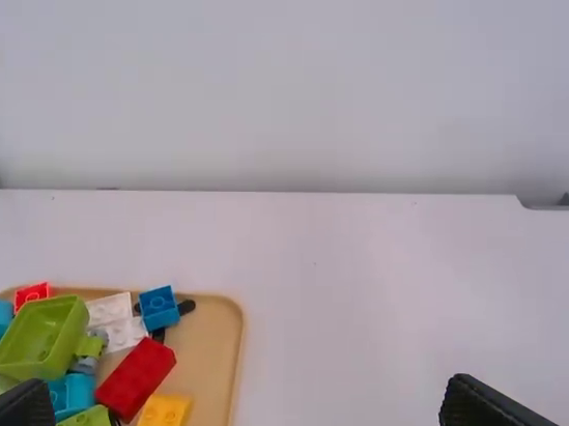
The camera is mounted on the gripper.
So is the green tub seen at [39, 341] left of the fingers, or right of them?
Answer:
left
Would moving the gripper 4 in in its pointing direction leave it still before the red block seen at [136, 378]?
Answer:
yes
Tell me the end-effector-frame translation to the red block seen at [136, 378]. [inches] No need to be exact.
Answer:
left 4 in, down 6 in and forward 7 in
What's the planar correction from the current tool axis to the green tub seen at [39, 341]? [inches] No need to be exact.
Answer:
left 7 in and down 6 in
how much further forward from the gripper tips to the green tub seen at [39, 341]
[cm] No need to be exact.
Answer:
21 cm
